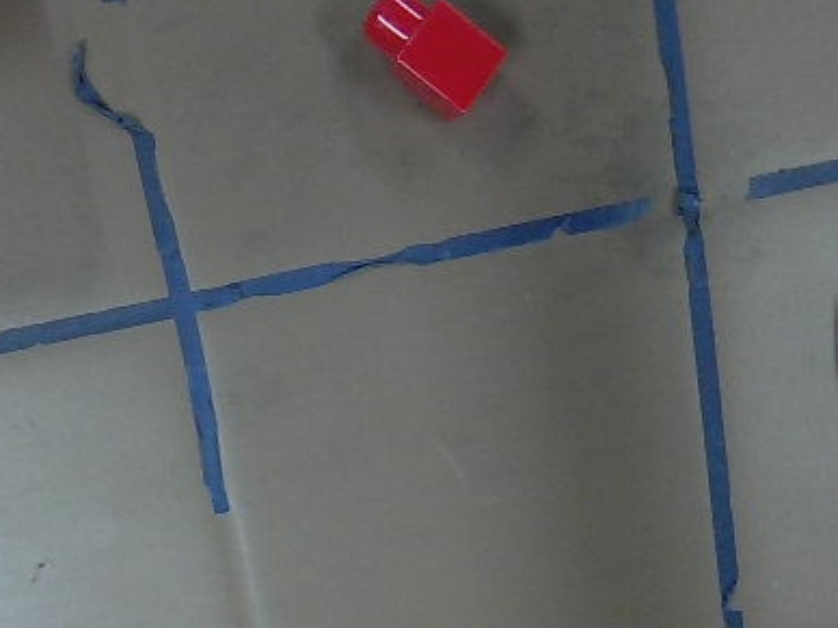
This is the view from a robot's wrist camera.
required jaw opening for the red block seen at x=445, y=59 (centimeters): 3.5
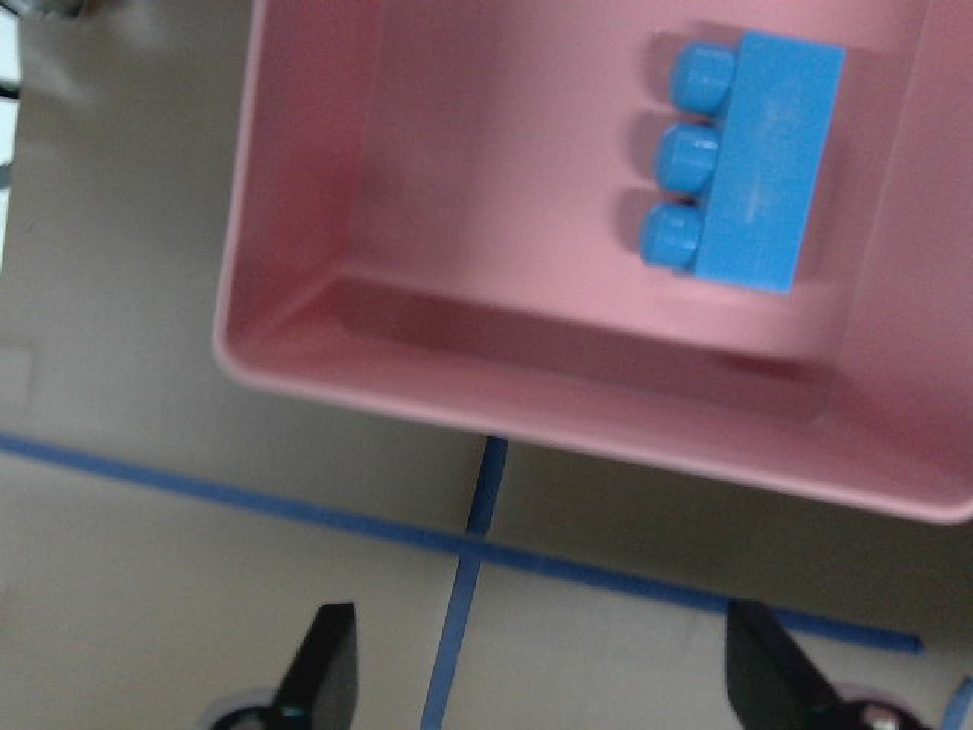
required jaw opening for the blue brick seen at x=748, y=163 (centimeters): 5.9
